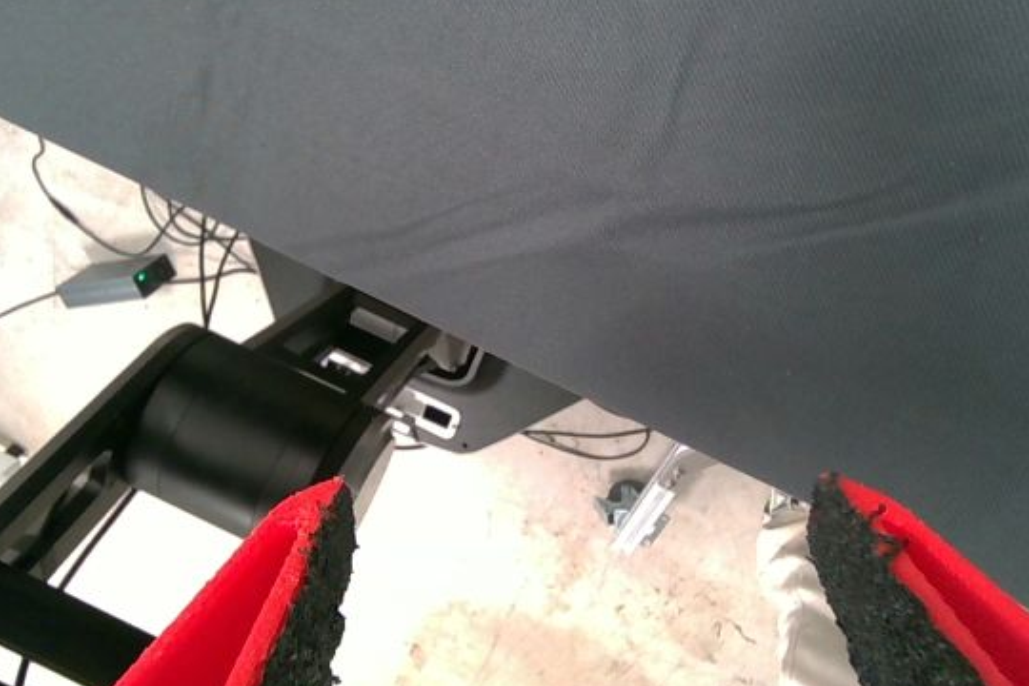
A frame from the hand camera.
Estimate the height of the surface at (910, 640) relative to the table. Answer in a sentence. Its height is 4.8 inches.
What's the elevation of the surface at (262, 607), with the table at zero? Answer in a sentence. It's 5.4 inches up.
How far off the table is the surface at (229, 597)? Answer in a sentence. It's 5.4 inches up.
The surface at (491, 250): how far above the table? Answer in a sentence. Its height is 0.0 inches.
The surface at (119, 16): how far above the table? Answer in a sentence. Its height is 0.0 inches.
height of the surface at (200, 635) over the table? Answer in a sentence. Its height is 5.6 inches.
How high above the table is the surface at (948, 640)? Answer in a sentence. It's 4.9 inches up.
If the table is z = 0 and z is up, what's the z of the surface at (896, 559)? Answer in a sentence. It's 4.5 inches up.
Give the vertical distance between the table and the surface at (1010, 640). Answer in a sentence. It's 4.9 inches up.
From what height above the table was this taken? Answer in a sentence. It's 7.0 inches up.
